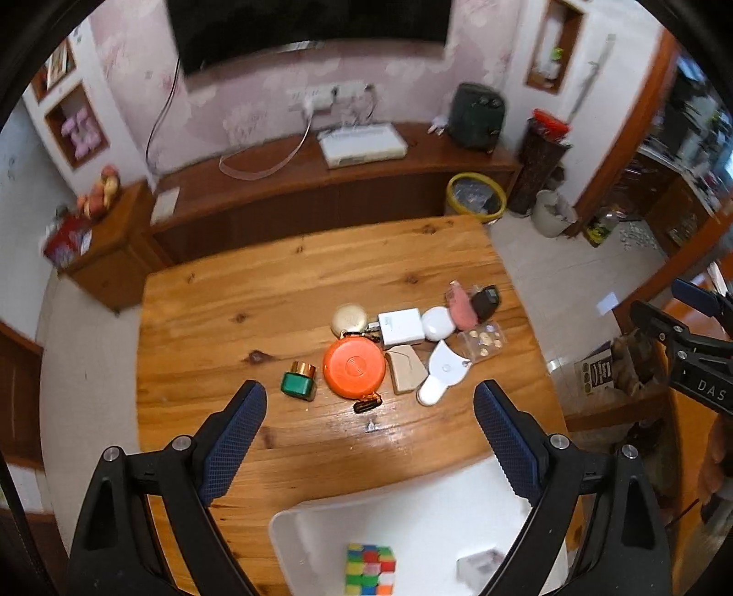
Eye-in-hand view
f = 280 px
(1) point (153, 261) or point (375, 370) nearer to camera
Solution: Point (375, 370), it seems.
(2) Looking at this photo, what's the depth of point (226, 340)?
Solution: About 14.6in.
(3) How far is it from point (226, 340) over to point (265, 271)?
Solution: Estimated: 5.0in.
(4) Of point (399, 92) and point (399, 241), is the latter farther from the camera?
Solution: No.
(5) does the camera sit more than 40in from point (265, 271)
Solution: No.
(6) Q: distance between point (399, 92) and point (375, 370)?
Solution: I'd say 50.0in.
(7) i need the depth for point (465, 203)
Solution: 41.8in or so.
